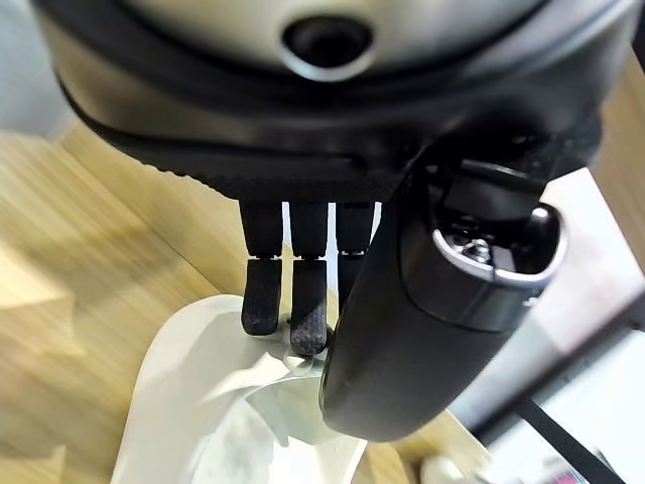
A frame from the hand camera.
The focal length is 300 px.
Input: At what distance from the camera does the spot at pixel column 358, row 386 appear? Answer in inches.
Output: It's roughly 3.2 inches from the lens.
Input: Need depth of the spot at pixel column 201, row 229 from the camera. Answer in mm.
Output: It's roughly 262 millimetres from the lens.
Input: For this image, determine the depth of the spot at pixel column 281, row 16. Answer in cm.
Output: Somewhere near 3.8 centimetres.
